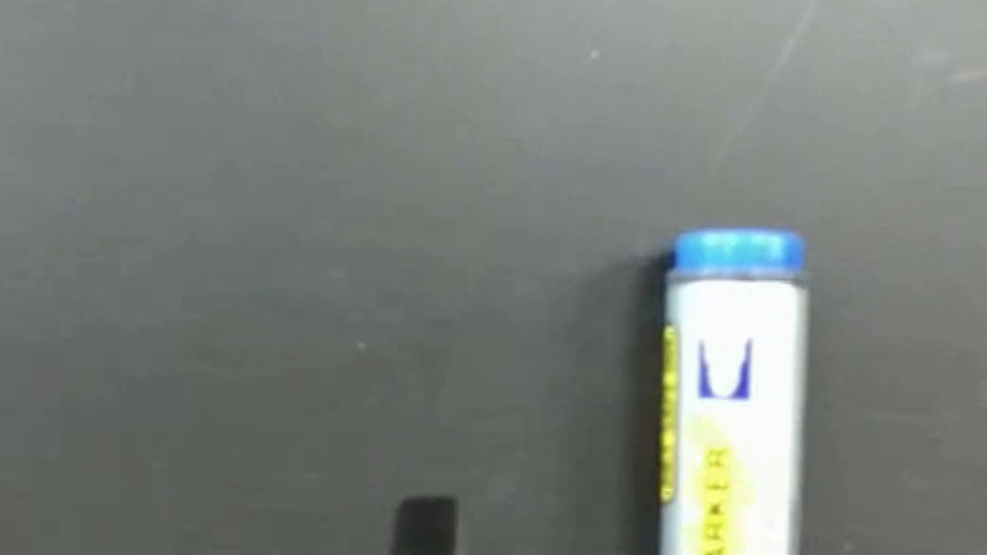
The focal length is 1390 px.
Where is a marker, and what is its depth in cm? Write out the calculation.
Pixel: (734, 315)
Edges: (662, 545), (794, 550)
Apparent span = √((794 - 662)² + (550 - 545)²) = 132 px
Actual span ≈ 1.7 cm
Distance = focal length · actual span / apparent span = 1390 · 1.7 / 132 = 17.9 cm
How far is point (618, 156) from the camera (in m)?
0.195
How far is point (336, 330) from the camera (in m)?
0.188
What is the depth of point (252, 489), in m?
0.187
